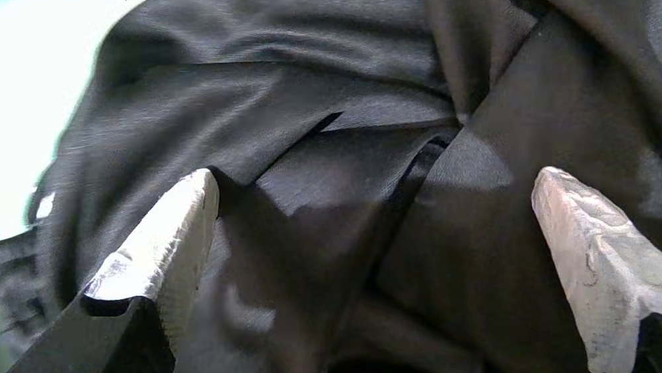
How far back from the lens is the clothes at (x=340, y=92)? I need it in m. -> It's roughly 0.132 m from the lens.
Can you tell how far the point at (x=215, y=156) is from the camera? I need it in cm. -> Close to 13.3 cm.
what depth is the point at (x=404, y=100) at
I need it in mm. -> About 131 mm.
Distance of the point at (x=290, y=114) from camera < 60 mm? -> no
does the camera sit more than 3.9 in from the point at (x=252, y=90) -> yes
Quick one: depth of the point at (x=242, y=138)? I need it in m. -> 0.133 m, roughly.
